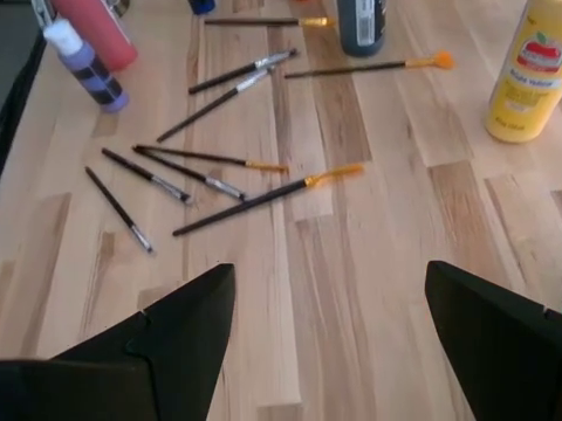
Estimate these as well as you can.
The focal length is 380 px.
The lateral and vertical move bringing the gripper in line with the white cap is 24.4 cm left and 8.8 cm up.
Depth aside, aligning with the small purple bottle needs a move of 23.7 cm left and 6.7 cm up.
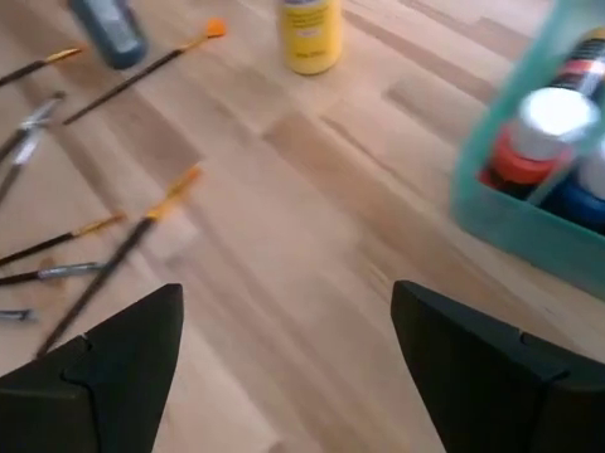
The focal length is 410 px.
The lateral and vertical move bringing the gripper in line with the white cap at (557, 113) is 12.4 cm right and 3.9 cm up.
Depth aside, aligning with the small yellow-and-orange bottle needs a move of 2.2 cm right and 8.6 cm up.
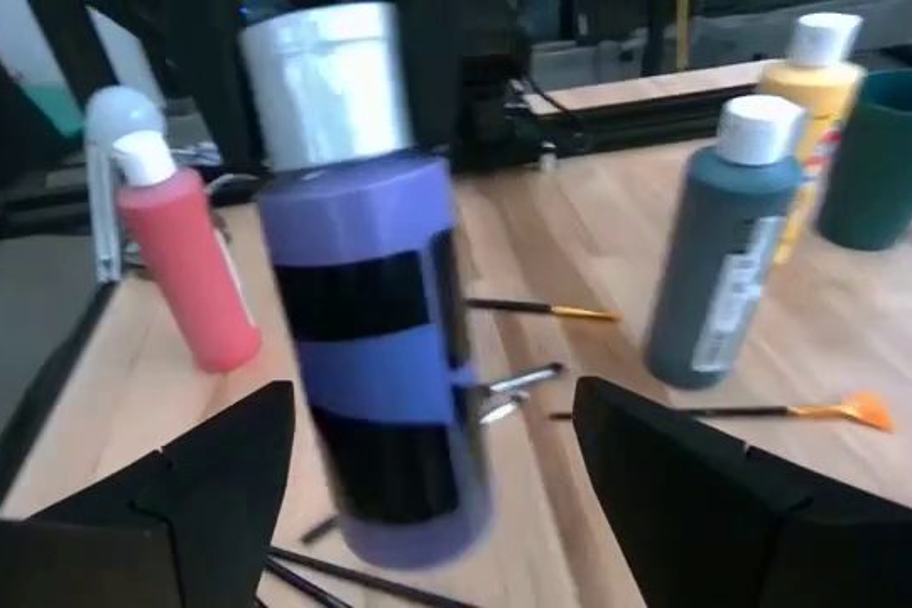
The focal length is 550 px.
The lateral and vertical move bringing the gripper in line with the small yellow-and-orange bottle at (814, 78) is 23.8 cm right and 6.8 cm up.
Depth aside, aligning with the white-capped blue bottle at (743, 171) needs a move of 14.9 cm right and 2.5 cm up.
